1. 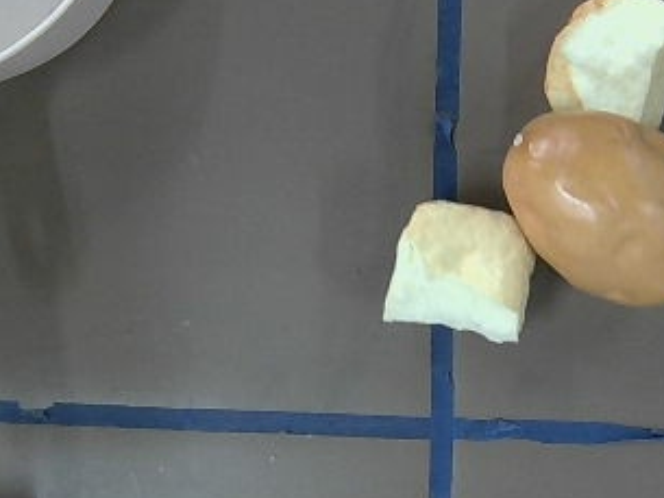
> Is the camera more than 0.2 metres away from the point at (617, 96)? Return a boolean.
true
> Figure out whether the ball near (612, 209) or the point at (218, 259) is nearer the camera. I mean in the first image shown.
the ball near (612, 209)
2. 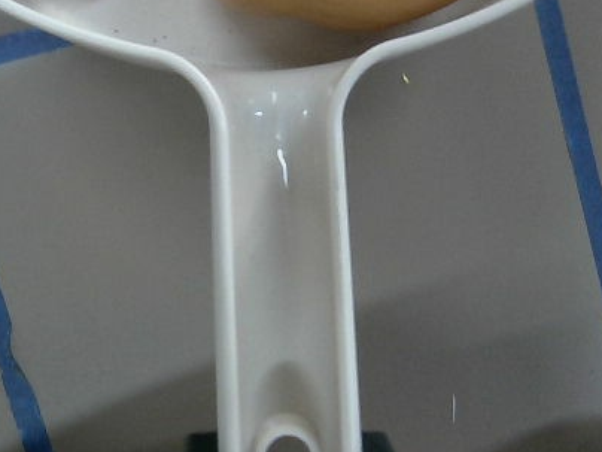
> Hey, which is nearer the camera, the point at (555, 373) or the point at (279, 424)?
the point at (279, 424)
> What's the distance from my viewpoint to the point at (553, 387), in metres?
0.310 metres
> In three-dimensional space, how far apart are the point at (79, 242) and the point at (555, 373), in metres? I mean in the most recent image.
0.209 metres
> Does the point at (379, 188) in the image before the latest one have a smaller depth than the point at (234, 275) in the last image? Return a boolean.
false
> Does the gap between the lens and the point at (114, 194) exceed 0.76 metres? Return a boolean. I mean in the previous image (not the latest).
false
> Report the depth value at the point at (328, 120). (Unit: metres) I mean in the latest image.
0.157 metres
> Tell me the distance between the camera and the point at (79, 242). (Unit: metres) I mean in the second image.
0.267 metres
